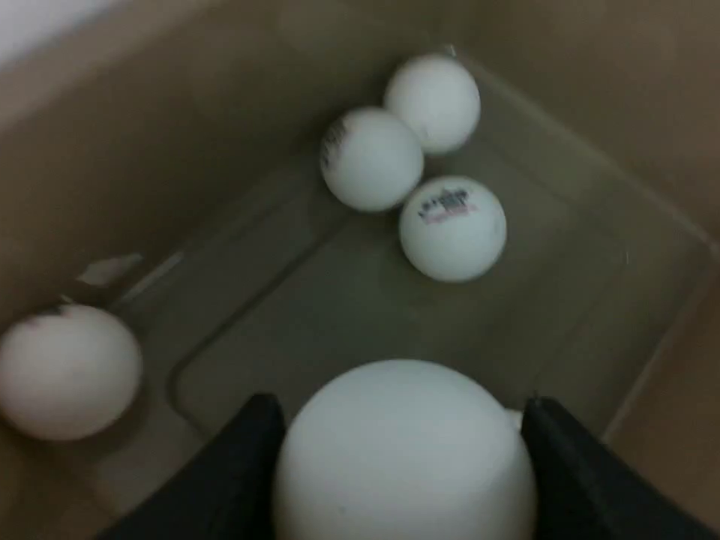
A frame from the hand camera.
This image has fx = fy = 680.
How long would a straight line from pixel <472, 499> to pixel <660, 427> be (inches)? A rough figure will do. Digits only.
7
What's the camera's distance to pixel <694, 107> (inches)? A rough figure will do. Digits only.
11
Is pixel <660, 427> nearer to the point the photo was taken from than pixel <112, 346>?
nope
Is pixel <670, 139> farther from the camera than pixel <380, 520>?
yep
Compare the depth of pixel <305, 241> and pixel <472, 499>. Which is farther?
pixel <305, 241>
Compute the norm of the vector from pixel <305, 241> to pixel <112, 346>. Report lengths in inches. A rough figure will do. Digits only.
4
